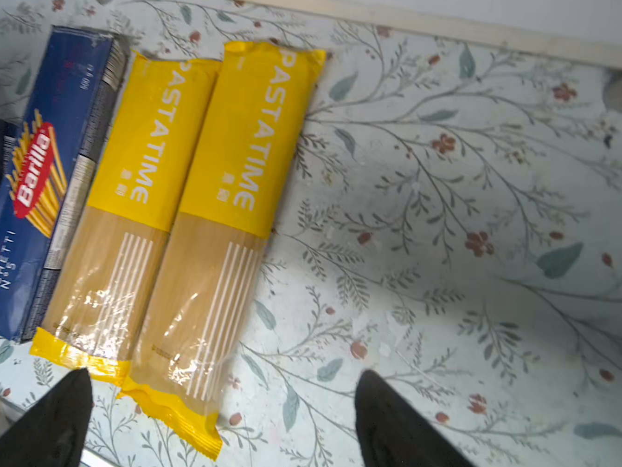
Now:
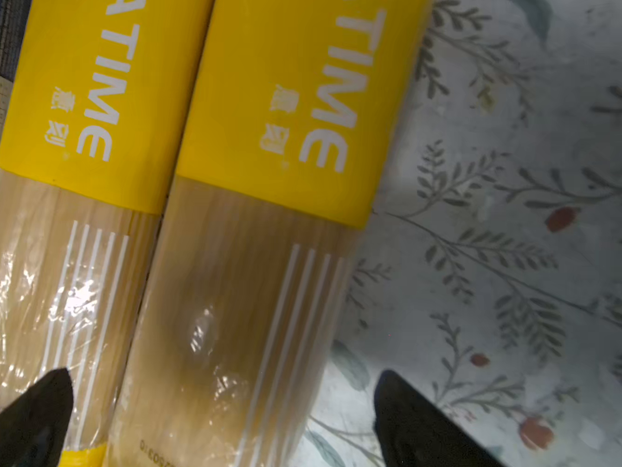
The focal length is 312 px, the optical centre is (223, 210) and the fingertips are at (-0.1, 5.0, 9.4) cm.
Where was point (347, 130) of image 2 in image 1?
[254, 192]
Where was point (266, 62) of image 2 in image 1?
[221, 161]
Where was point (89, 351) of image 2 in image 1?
[127, 303]
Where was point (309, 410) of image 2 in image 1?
[241, 336]
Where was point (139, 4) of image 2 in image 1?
[165, 132]
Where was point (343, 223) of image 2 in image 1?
[255, 234]
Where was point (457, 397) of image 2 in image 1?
[319, 331]
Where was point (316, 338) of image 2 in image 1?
[240, 292]
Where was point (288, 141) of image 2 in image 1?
[229, 196]
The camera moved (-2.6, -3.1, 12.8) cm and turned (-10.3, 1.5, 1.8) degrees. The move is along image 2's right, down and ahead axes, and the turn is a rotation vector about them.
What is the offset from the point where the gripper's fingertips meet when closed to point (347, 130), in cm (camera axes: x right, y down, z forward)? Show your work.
Match in image 1: (254, 192)
Lens distortion: small
Without the rotation = (254, 192) rotated by (10.3, -1.5, -1.8) degrees = (245, 134)
Disparity in x = 245 - 347 = -102 px
Pixels from centre = 245 - 223 = 22 px
Depth = (focal length * move right - pixels from centre * move ahead) / disparity = (312 * (-2.6) - 22 * 12.8) / (-102) = (-811.2 - 281.6) / (-102) = -1092.8 / (-102) = 10.7 cm
Right of the camera ≈ 4.3 cm
Down from the camera ≈ -2.6 cm
Offset = (right, down, depth) - fingertips = (4.3, -2.6, 10.7) - (-0.1, 5.0, 9.4) = (4.4, -7.6, 1.3) cm
If I closed now, would that point be between the fingertips? no
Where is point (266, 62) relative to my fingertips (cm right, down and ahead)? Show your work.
Match in image 1: (221, 161)
Lens distortion: small
Without the rotation = (221, 161) rotated by (10.3, -1.5, -1.8) degrees = (210, 101)
Disparity in x = 210 - 266 = -56 px
Pixels from centre = 210 - 223 = -13 px
Depth = (focal length * move right - pixels from centre * move ahead) / disparity = (312 * (-2.6) - (-13) * 12.8) / (-56) = (-811.2 - (-166.4)) / (-56) = -644.8 / (-56) = 11.5 cm
Right of the camera ≈ 1.6 cm
Down from the camera ≈ -5.1 cm
Offset = (right, down, depth) - fingertips = (1.6, -5.1, 11.5) - (-0.1, 5.0, 9.4) = (1.7, -10.1, 2.1) cm
If I closed now, would that point be between the fingertips? no
